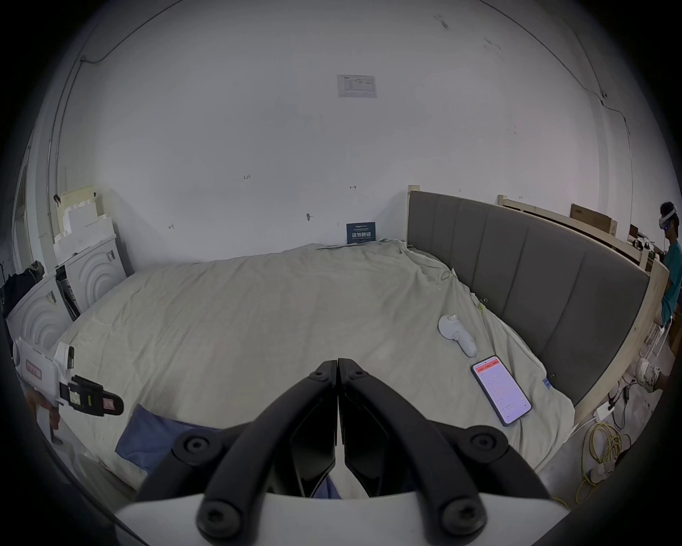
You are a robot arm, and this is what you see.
**Can you measure the surface at column 499, row 151 to the surface at column 304, row 117? Roughly is fine.**
1394 millimeters.

**Can you measure the surface at column 428, row 154 to the surface at column 367, row 359? Roughly is fine.**
1208 millimeters.

**Can you measure the surface at column 339, row 328 to the surface at column 316, row 247? Roughly is fine.**
713 millimeters.

**Guess how far the surface at column 316, row 247 is from the lens. Roughly is fine.**
1144 millimeters.

**Say which is nearer to the lens: the surface at column 268, row 249 or the surface at column 304, row 117.**
The surface at column 304, row 117.

